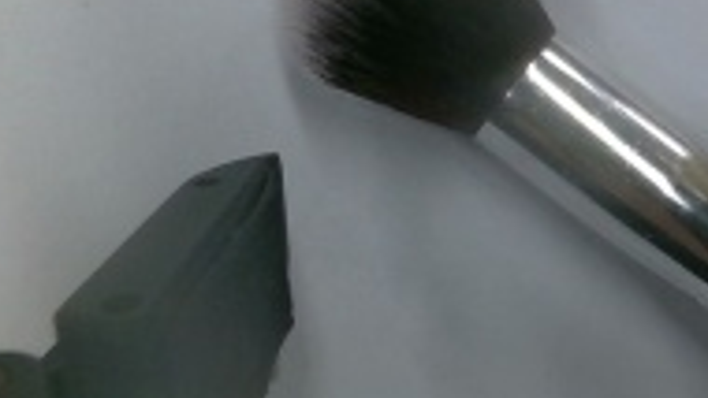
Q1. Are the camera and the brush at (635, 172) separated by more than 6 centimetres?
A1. Yep.

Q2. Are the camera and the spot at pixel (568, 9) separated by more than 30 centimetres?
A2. Nope.

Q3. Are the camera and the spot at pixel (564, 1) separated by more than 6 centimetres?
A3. Yep.

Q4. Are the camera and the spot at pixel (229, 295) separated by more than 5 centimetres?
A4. Yep.

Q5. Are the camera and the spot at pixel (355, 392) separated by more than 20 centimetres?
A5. Nope.

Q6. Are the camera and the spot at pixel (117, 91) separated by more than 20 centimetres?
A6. Nope.

